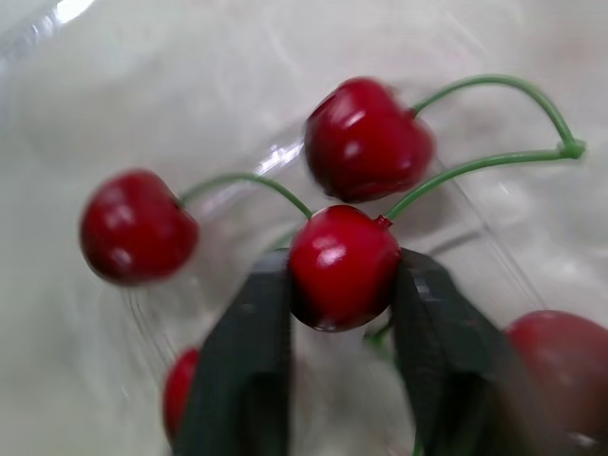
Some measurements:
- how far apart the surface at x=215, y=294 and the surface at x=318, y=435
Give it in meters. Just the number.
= 0.052
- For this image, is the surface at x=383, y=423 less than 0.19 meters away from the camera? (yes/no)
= yes
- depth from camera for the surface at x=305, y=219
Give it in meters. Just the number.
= 0.115
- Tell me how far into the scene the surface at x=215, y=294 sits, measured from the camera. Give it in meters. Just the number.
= 0.119
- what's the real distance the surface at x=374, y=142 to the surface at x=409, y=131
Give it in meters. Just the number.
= 0.010
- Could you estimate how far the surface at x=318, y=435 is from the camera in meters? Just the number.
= 0.102
